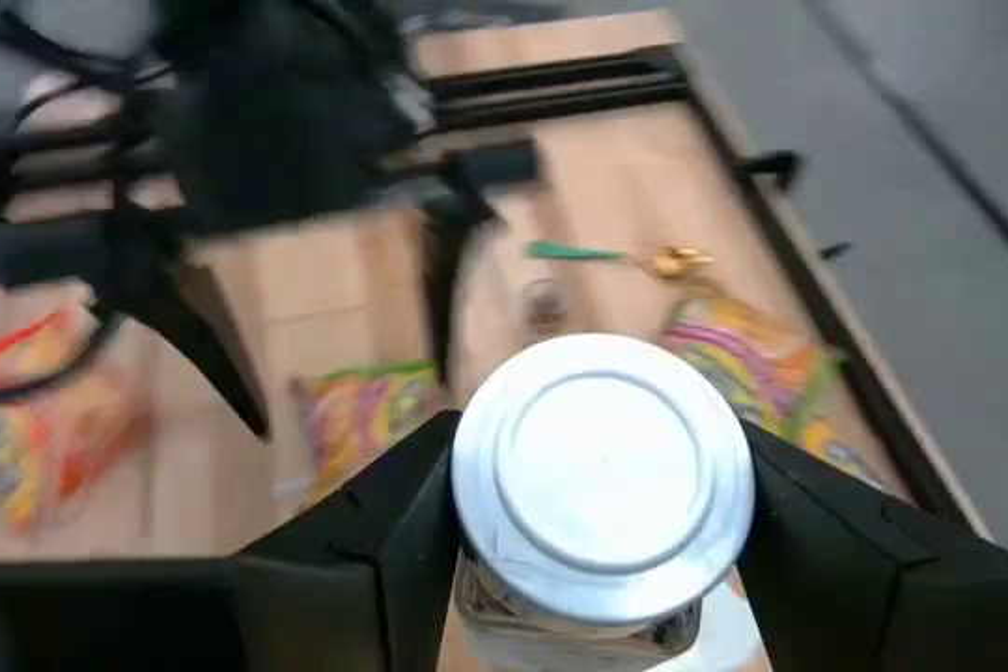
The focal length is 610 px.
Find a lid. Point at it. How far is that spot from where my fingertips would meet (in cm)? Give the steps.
Where the fingertips would meet: pixel (597, 442), depth ≈ 10.9 cm
Lid: pixel (602, 467), depth ≈ 8.8 cm
Ahead = object depth − fingertip depth = 8.8 − 10.9 = -2.1 cm
Right of the fingertips ≈ -0.1 cm
Down from the fingertips ≈ 0.0 cm
Straight-line distance = √(ahead² + right² + down²) = √((-2.1)² + (-0.1)² + 0.0²) = 2.1 cm
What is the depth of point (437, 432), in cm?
9.5
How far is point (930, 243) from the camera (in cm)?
184.6
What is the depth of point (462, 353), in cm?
53.8
